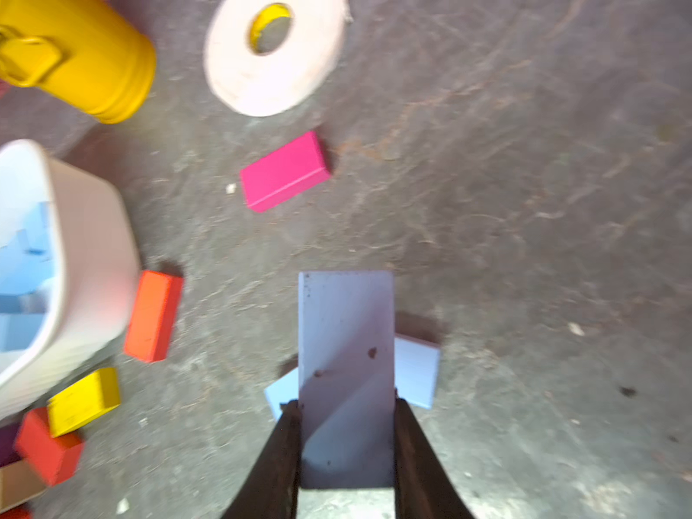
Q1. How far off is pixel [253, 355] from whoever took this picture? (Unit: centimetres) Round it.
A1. 20 centimetres

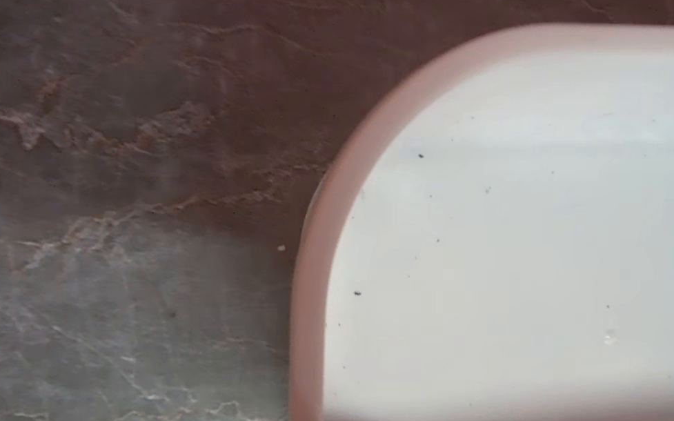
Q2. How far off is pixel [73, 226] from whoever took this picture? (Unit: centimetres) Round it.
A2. 13 centimetres

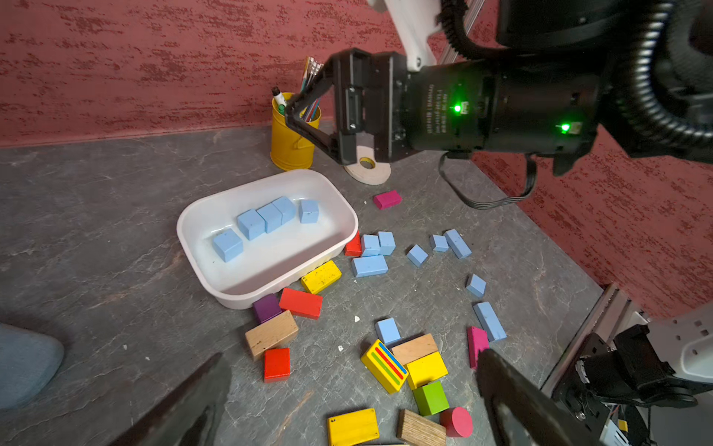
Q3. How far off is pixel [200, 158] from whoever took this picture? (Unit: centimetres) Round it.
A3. 49 centimetres

